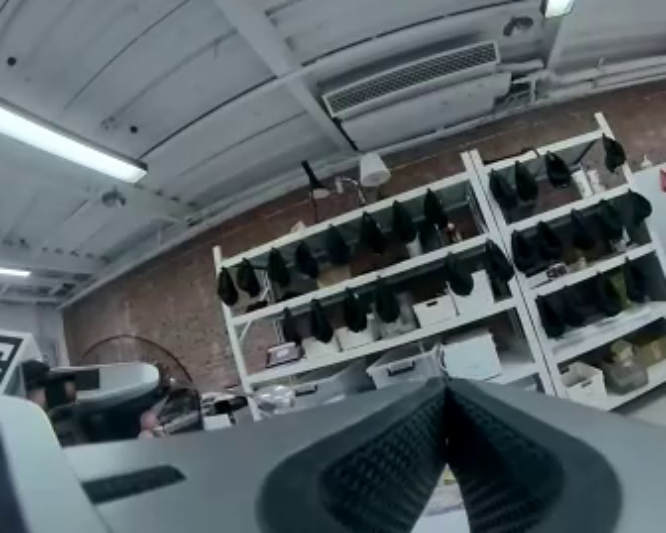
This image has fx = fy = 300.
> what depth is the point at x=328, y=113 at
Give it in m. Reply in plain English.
Around 2.46 metres.
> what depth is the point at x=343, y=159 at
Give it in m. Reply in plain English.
Around 2.91 metres.
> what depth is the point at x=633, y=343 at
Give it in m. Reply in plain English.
Around 1.50 metres.
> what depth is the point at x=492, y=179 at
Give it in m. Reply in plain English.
Around 1.73 metres.
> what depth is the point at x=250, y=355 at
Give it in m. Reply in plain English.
Around 3.32 metres.
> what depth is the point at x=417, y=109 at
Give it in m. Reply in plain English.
Around 2.26 metres.
